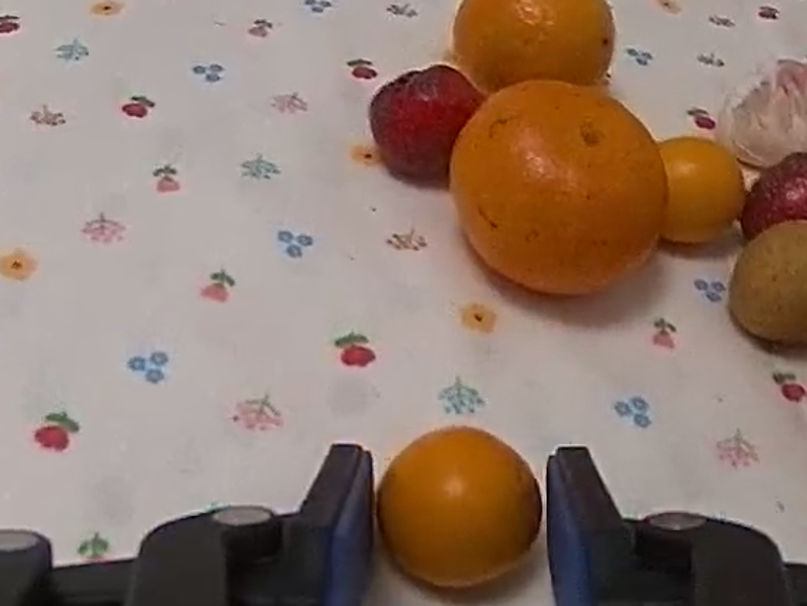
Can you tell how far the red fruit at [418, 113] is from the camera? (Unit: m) 0.220 meters
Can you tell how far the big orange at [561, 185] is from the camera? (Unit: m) 0.195 meters
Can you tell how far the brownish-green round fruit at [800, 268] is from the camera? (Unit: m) 0.208 meters
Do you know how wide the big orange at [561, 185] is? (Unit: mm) 42 millimeters
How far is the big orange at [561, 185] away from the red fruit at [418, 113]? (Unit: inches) 1.6 inches
